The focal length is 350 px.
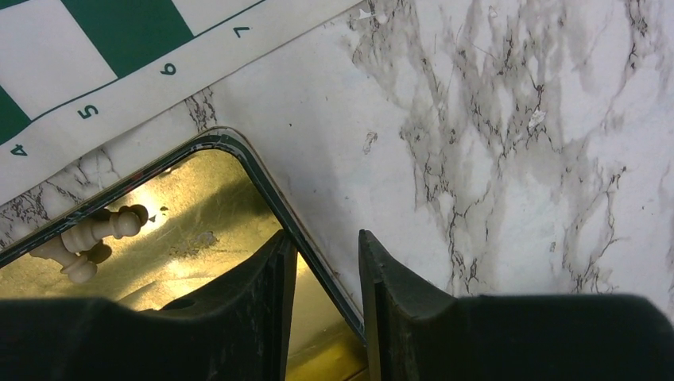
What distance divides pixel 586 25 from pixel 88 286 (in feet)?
0.979

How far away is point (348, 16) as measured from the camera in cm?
16.3

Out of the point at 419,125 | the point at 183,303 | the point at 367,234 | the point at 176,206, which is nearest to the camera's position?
the point at 183,303

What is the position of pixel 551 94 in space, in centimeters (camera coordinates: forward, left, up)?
(20.0, -12.4, 5.8)

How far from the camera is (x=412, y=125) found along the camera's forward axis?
0.608ft

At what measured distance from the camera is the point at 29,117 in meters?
0.139

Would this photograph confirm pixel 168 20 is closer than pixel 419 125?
Yes

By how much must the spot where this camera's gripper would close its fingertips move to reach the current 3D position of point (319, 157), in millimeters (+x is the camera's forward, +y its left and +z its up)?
(29, 5, 37)

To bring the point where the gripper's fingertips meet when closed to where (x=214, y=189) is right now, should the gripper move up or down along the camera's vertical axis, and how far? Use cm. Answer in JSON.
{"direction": "up", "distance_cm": 2.0}

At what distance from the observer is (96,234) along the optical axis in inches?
6.25

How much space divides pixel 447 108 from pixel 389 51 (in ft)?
0.147

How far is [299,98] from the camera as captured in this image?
0.168 metres

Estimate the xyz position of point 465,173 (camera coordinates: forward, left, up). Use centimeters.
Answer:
(20.1, -7.4, 1.1)

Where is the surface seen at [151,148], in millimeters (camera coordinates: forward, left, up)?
(158, 87, 20)

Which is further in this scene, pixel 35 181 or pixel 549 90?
pixel 549 90

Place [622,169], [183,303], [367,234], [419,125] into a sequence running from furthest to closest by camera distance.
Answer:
1. [622,169]
2. [419,125]
3. [367,234]
4. [183,303]

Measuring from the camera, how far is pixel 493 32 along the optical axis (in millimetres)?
182

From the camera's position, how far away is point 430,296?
0.075 metres

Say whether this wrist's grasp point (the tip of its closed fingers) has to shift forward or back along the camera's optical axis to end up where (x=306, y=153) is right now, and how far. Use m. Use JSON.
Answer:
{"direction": "forward", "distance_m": 0.027}

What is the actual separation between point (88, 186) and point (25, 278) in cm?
5.2

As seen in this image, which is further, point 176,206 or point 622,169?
point 622,169

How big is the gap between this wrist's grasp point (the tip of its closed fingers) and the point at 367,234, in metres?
0.019

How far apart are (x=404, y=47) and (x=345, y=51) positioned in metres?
0.031

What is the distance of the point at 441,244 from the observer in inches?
8.27

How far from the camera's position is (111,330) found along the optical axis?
34 millimetres

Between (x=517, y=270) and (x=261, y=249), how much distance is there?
18.6 centimetres
